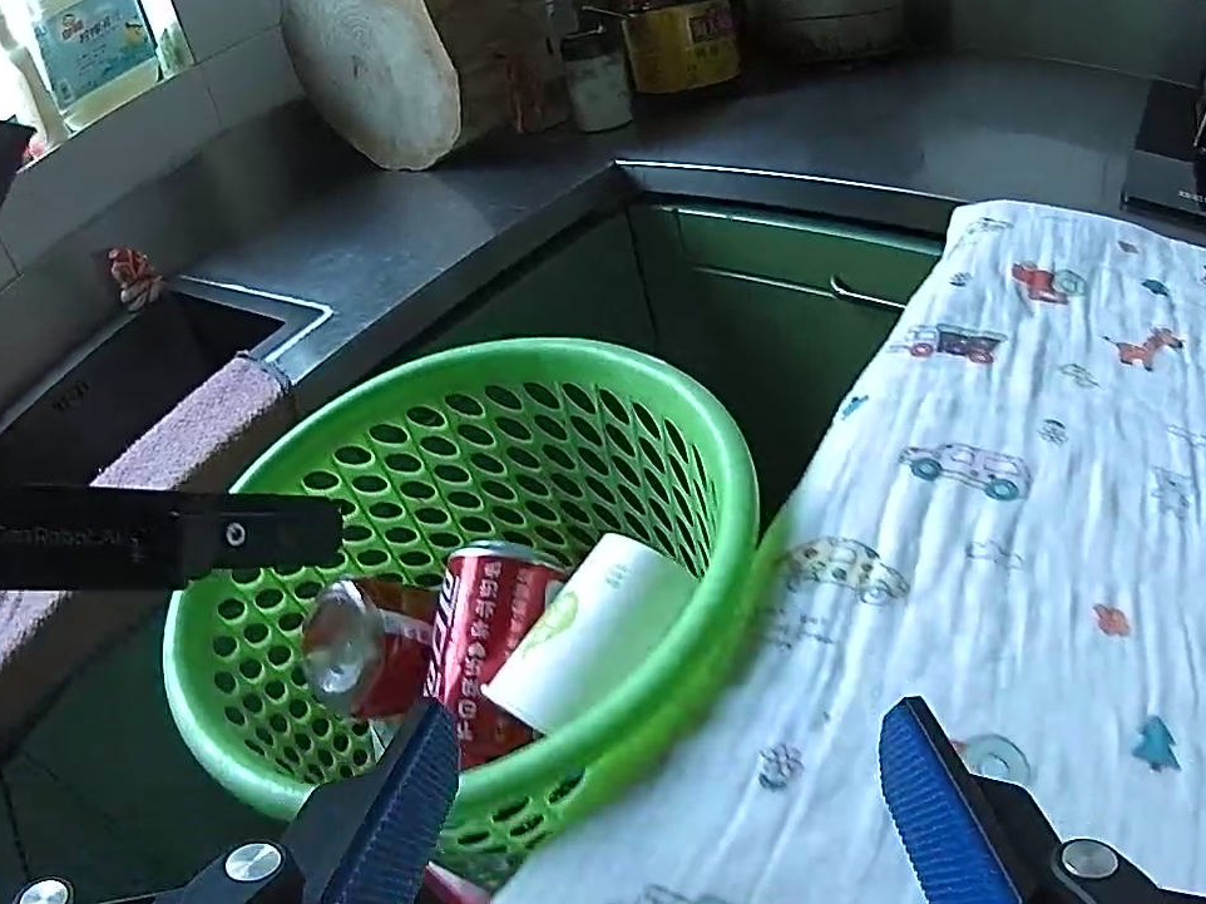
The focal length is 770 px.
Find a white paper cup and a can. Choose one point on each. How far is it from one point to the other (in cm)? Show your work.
White paper cup: at (606, 620), depth ≈ 28.9 cm
Can: at (369, 631), depth ≈ 34.8 cm
Gap across the image ≈ 12.0 cm
Depth gap = 34.8 - 28.9 = 5.9 cm
Distance = sqrt(gap across the image^2 + depth gap^2) = sqrt(12.0^2 + 5.9^2) = 13.4 cm
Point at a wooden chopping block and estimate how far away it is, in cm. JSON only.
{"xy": [404, 19], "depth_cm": 59.0}
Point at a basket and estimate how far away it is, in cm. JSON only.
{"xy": [543, 444], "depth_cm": 42.2}
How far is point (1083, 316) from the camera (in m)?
0.34
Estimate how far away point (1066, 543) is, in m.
0.25
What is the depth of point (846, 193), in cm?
55.1
